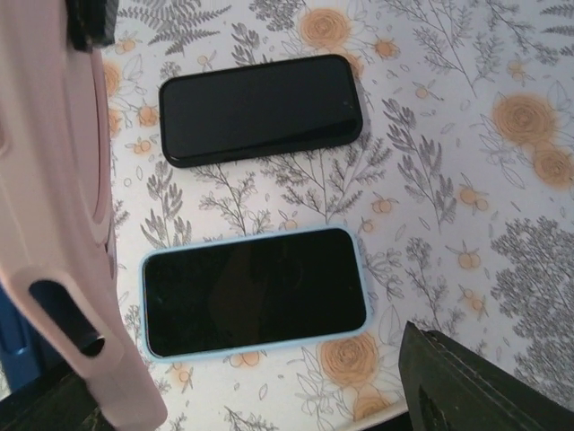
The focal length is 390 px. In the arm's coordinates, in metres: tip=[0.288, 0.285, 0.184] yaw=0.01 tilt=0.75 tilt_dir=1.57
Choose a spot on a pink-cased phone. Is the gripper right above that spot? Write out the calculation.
Pink-cased phone: pixel (12, 89)
Going straight down, the gripper lands at: (273, 346)
Gap right in the image ≈ -0.032 m
Gap up in the image ≈ 0.033 m
Image right, in the arm's axes = (cos(yaw), sin(yaw)) = (cos(0.01), sin(0.01)) = (1.000, 0.010)
Image up, in the arm's axes = (-sin(yaw), cos(yaw)) = (-0.010, 1.000)
Move = gap right · image right + gap up · image up = -0.032 · (1.000, 0.010) + 0.033 · (-0.010, 1.000) = (-0.032, 0.033) m
New position = tip + move = (0.288, 0.285) + (-0.032, 0.033) = (0.256, 0.318) m
Distance to move = √((-0.032)² + 0.033²) = 0.046 m
Lined up (within 0.02 m)? 0.046 ≥ 0.02, so no
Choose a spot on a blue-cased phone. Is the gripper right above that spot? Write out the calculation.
Blue-cased phone: pixel (249, 294)
Going straight down, the gripper lands at: (273, 346)
Gap right in the image ≈ -0.016 m
Gap up in the image ≈ 0.033 m
Image right, in the arm's axes = (cos(yaw), sin(yaw)) = (cos(0.01), sin(0.01)) = (1.000, 0.010)
Image up, in the arm's axes = (-sin(yaw), cos(yaw)) = (-0.010, 1.000)
Move = gap right · image right + gap up · image up = -0.016 · (1.000, 0.010) + 0.033 · (-0.010, 1.000) = (-0.016, 0.033) m
New position = tip + move = (0.288, 0.285) + (-0.016, 0.033) = (0.272, 0.318) m
Distance to move = √((-0.016)² + 0.033²) = 0.037 m
Lined up (within 0.02 m)? 0.037 ≥ 0.02, so no
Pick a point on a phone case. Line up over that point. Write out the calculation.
Phone case: pixel (181, 358)
Going straight down, the gripper lands at: (273, 346)
Gap right in the image ≈ -0.059 m
Gap up in the image ≈ -0.008 m
Image right, in the arm's axes = (cos(yaw), sin(yaw)) = (cos(0.01), sin(0.01)) = (1.000, 0.010)
Image up, in the arm's axes = (-sin(yaw), cos(yaw)) = (-0.010, 1.000)
Move = gap right · image right + gap up · image up = -0.059 · (1.000, 0.010) + (-0.008) · (-0.010, 1.000) = (-0.059, -0.009) m
New position = tip + move = (0.288, 0.285) + (-0.059, -0.009) = (0.229, 0.276) m
Distance to move = √((-0.059)² + (-0.009)²) = 0.060 m
Already lined up (within 0.02 m)? 0.060 ≥ 0.02, so no
